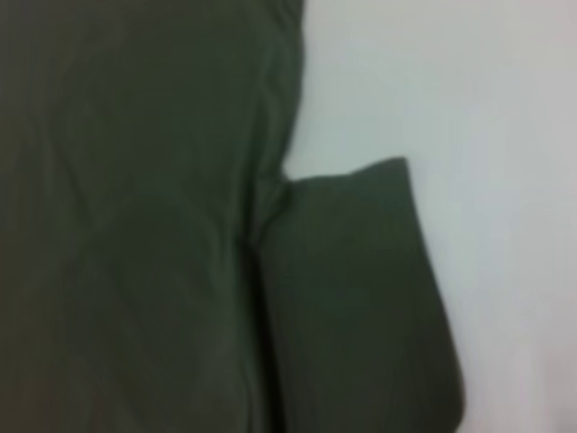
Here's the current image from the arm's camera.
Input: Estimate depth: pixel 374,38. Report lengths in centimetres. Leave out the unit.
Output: 35
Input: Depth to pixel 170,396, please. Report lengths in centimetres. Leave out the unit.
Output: 34
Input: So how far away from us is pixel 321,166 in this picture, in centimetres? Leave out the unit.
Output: 34
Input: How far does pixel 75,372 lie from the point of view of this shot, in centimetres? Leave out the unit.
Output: 38
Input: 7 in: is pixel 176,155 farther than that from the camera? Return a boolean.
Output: True
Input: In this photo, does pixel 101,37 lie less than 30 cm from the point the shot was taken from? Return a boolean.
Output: False
